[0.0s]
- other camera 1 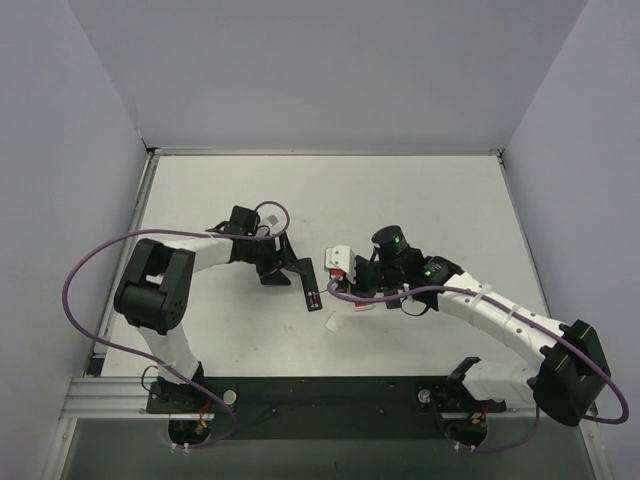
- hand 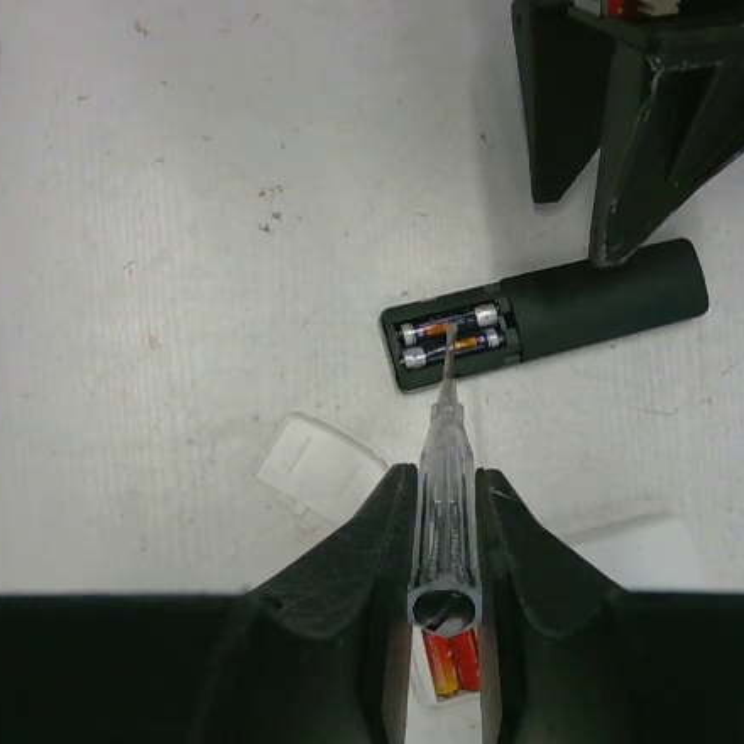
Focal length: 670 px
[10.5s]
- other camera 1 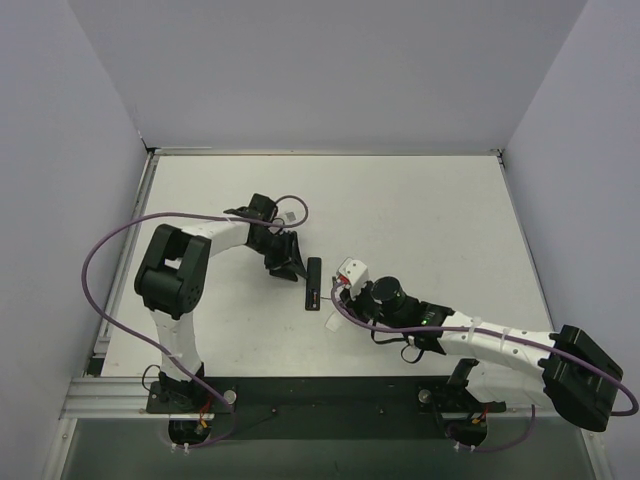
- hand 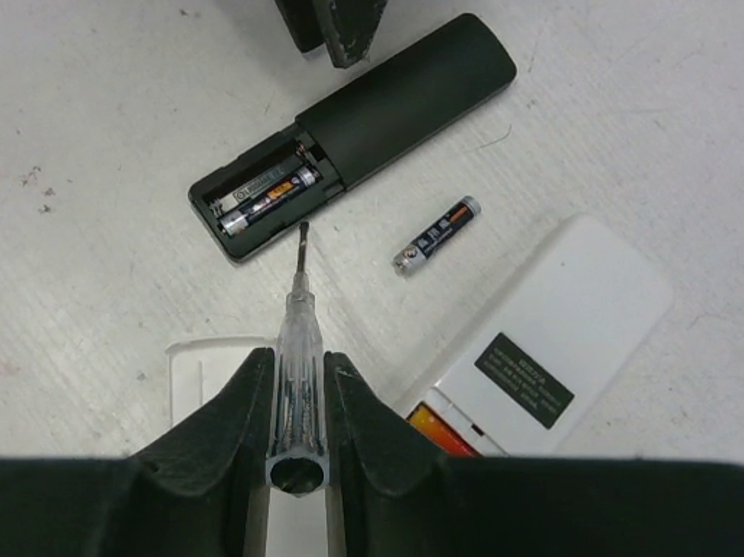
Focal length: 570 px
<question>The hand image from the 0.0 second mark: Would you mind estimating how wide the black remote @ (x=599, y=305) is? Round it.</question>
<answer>approx. 4 centimeters</answer>
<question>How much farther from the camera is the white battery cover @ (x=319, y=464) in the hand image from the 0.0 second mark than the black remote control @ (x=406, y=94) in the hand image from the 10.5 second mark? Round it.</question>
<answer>4 centimeters</answer>
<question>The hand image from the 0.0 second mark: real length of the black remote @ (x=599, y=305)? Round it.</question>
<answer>approx. 15 centimeters</answer>
